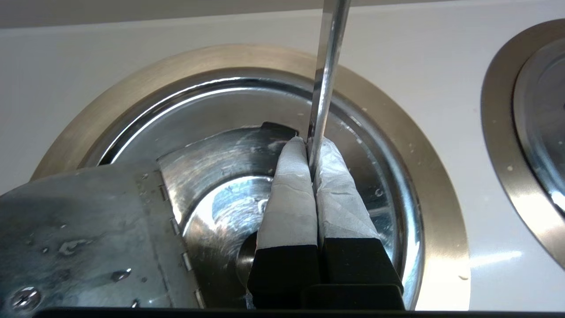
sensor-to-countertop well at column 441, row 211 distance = 0.21 m
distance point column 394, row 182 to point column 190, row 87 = 0.18 m
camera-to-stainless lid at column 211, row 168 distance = 0.21 m
